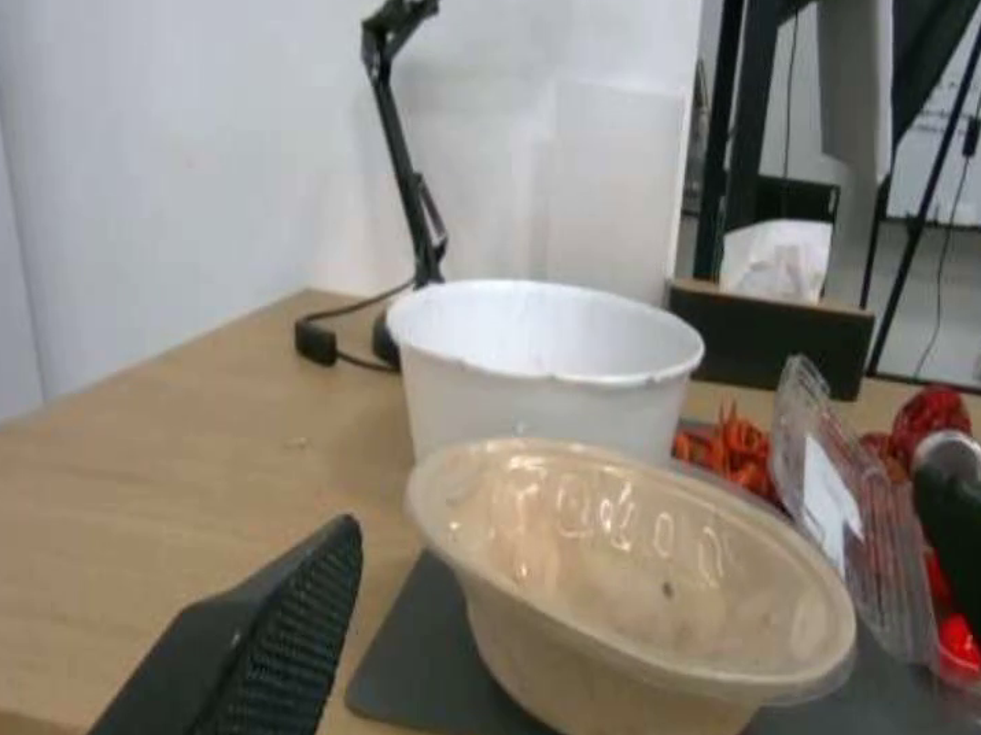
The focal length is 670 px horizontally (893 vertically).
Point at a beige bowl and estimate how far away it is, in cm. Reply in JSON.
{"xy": [648, 608], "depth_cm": 32.3}
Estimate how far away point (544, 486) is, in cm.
34.9
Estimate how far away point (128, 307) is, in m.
0.901
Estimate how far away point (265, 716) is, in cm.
8.5
